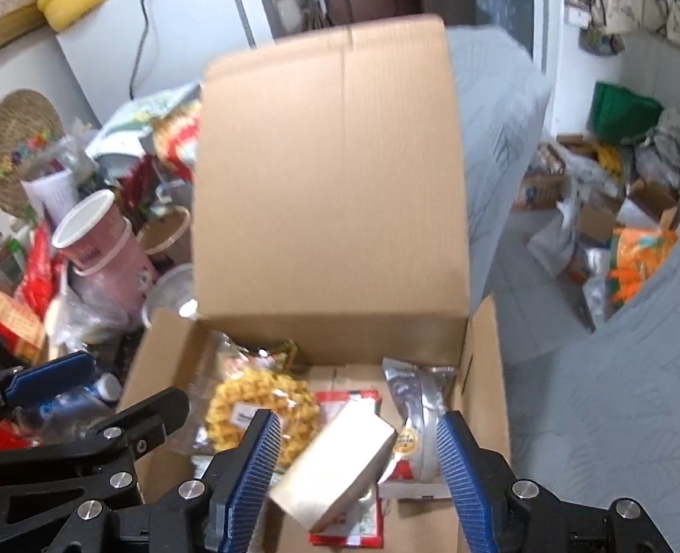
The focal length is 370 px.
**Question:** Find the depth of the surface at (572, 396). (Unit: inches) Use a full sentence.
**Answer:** The surface at (572, 396) is at a depth of 17.1 inches.

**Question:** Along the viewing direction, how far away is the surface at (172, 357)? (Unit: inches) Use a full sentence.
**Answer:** The depth of the surface at (172, 357) is 10.8 inches.

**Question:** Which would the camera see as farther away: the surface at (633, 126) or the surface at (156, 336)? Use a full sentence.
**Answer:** Of the two, the surface at (633, 126) and the surface at (156, 336), the farther is the surface at (633, 126).

